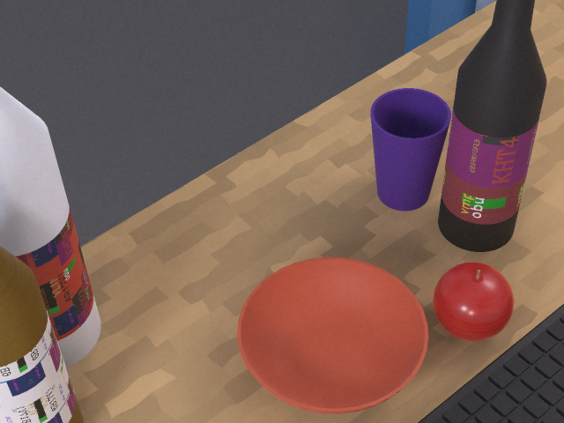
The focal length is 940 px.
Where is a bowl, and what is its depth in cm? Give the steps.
Pixel: (332, 335)
Opposite edges: (237, 335), (427, 335)
Span in the image = 427 - 237 = 190 px
Actual span ≈ 16.3 cm
Depth = focal length * actual span / span in the image = 940 * 16.3 / 190 = 80.6 cm
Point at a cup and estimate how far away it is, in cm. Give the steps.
Pixel: (405, 156)
Opposite edges: (385, 205), (417, 89)
Span in the image = sqrt((417 - 385)^2 + (205 - 89)^2) = 120 px
Actual span ≈ 12.2 cm
Depth = focal length * actual span / span in the image = 940 * 12.2 / 120 = 95.6 cm
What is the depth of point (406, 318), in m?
0.83
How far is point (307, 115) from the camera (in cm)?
107.1
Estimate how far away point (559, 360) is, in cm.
81.1
